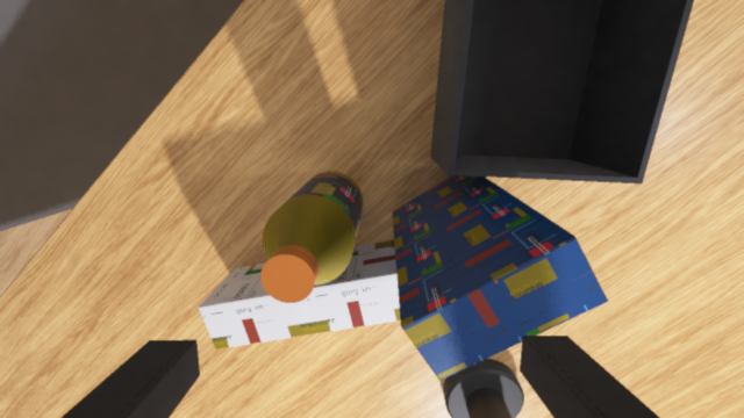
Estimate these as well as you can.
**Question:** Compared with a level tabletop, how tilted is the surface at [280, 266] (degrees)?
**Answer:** 0

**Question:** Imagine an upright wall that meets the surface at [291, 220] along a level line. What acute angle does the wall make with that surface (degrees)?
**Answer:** 30

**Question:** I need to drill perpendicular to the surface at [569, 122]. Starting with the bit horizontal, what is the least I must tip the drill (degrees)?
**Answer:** 89

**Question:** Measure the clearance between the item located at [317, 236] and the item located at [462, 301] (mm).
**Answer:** 30

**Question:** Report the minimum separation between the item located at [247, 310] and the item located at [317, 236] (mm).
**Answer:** 21

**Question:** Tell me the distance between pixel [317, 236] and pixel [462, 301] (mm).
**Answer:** 95

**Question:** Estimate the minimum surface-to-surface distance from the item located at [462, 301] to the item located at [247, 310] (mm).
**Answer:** 7

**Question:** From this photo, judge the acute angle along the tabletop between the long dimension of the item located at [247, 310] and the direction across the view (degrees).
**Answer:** 12

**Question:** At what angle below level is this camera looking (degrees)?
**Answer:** 73

